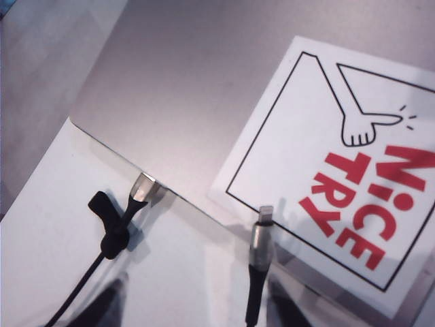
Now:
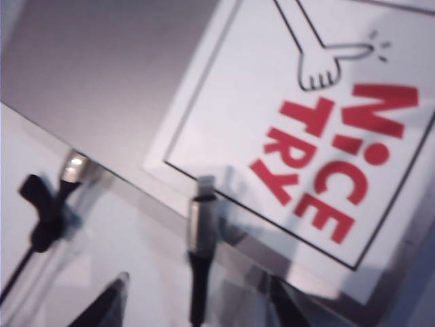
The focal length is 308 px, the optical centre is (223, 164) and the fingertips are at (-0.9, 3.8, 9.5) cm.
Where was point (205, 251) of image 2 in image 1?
[264, 266]
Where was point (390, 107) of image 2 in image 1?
[415, 166]
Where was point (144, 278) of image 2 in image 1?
[197, 287]
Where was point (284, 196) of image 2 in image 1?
[328, 229]
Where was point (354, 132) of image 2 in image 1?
[386, 183]
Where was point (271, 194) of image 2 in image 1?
[317, 226]
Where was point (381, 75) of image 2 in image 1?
[409, 140]
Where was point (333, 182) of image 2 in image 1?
[368, 221]
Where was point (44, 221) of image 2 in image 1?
[114, 233]
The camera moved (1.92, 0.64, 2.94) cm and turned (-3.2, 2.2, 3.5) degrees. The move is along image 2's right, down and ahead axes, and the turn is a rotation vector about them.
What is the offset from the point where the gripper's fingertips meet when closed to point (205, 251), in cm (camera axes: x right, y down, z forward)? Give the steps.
In image 1: (264, 266)
Lens distortion: small
Without the rotation = (264, 266) rotated by (3.2, -2.2, -3.5) degrees = (257, 245)
Shift in x = 257 - 205 = 52 px
Pixels from centre = 257 - 223 = 34 px
Depth = (focal length · move right - pixels from centre · move ahead) / shift = (308 · 1.92 - 34 · 2.94) / 52 = (591.36 - 99.96) / 52 = 491.4 / 52 = 9.4 cm
Right of the camera = (x - centre x) · depth / focal length = (205 - 223) · 9.4 / 308 = -0.5 cm
Down from the camera = (y - centre y) · depth / focal length = (251 - 164) · 9.4 / 308 = 2.7 cm
Offset = (right, down, depth) - fingertips = (-0.5, 2.7, 9.4) - (-0.9, 3.8, 9.5) = (0.4, -1.1, -0.1) cm
Between the fingers? maybe
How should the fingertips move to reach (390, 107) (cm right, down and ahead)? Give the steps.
In image 1: (415, 166)
Lens distortion: small
Without the rotation = (415, 166) rotated by (3.2, -2.2, -3.5) degrees = (399, 138)
Shift in y = 138 - 107 = 31 px
Pixels from centre = 138 - 164 = -26 px
Depth = (focal length · move down - pixels from centre · move ahead) / shift = (308 · 0.64 - (-26) · 2.94) / 31 = (197.12 - (-76.44)) / 31 = 273.56 / 31 = 8.8 cm
Right of the camera = (x - centre x) · depth / focal length = (390 - 223) · 8.8 / 308 = 4.8 cm
Down from the camera = (y - centre y) · depth / focal length = (107 - 164) · 8.8 / 308 = -1.6 cm
Offset = (right, down, depth) - fingertips = (4.8, -1.6, 8.8) - (-0.9, 3.8, 9.5) = (5.7, -5.4, -0.7) cm
Between the fingers? no
